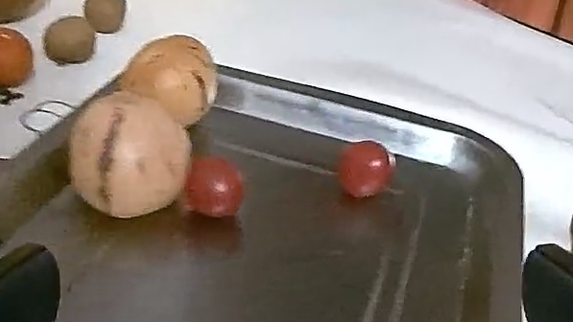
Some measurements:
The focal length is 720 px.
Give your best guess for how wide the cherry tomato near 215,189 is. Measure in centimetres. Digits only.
2.3
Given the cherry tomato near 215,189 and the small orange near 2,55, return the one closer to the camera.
cherry tomato
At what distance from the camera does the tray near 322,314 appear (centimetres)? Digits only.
24.8
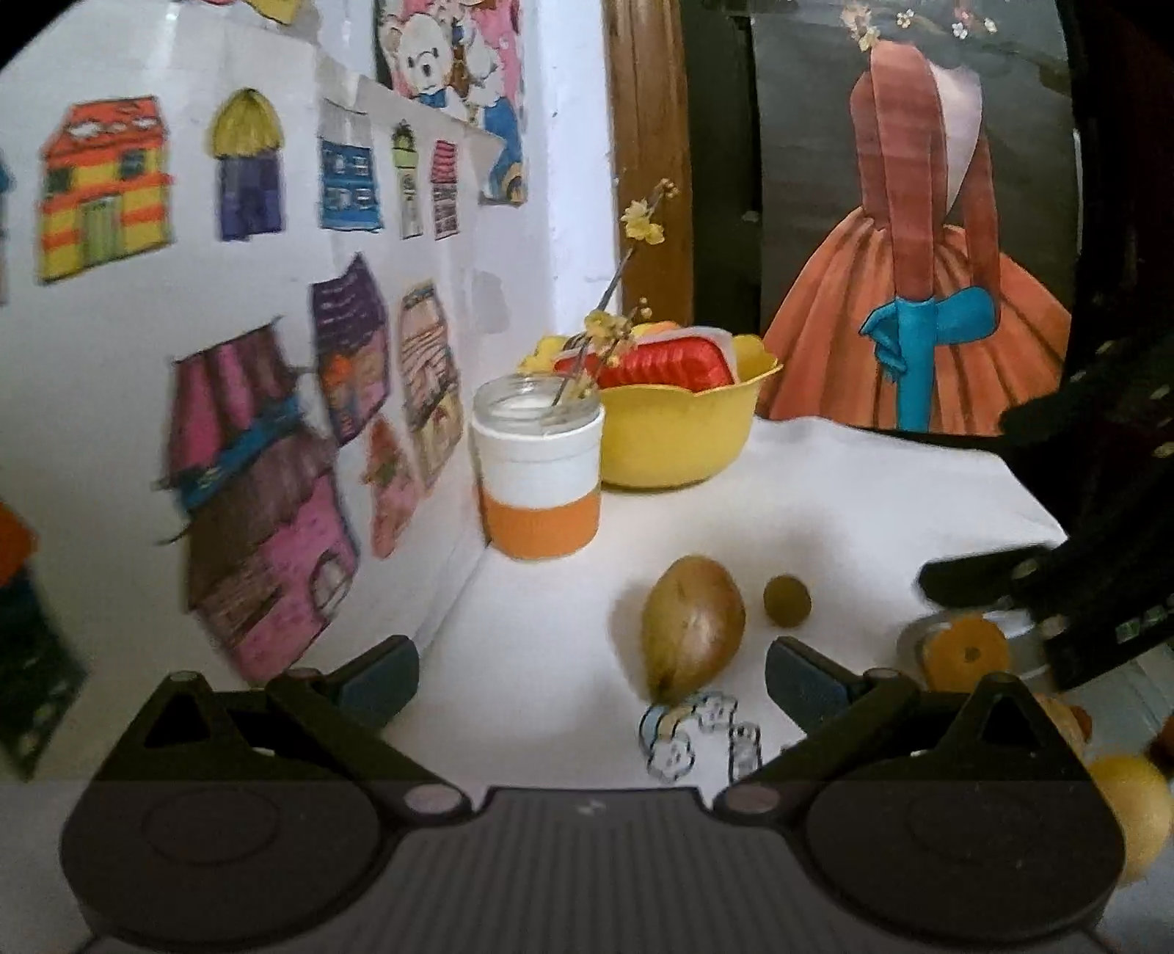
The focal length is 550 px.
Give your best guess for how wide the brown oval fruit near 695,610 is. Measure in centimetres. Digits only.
5.0
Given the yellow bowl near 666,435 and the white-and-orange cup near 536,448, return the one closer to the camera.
white-and-orange cup
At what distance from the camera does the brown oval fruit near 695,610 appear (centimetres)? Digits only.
24.5
